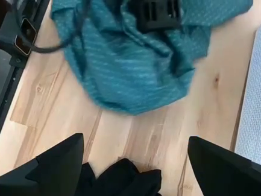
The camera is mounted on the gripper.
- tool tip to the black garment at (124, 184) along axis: 0.14 metres
